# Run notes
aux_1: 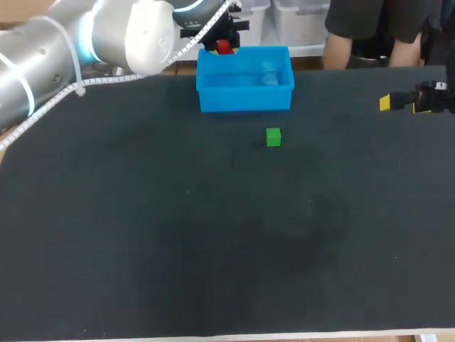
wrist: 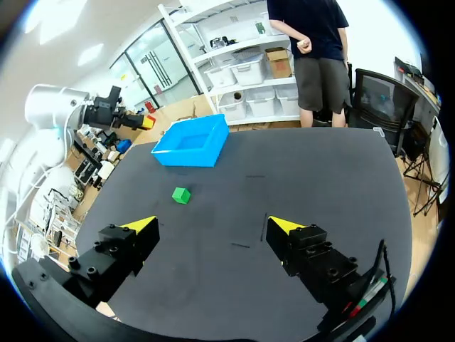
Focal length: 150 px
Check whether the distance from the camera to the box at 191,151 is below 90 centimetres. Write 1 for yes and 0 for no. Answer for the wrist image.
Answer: 1
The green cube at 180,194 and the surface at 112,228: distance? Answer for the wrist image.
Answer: 29.1 centimetres
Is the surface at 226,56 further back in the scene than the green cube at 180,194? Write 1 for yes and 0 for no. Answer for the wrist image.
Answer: 1
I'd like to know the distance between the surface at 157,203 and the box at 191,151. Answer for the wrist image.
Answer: 18.6 centimetres
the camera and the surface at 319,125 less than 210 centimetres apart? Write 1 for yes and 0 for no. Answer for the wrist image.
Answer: 1
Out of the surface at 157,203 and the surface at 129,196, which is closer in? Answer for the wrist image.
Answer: the surface at 157,203
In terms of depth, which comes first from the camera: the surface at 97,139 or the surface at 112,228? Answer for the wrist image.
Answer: the surface at 112,228
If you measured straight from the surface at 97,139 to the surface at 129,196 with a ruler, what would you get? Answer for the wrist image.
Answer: 367.9 centimetres
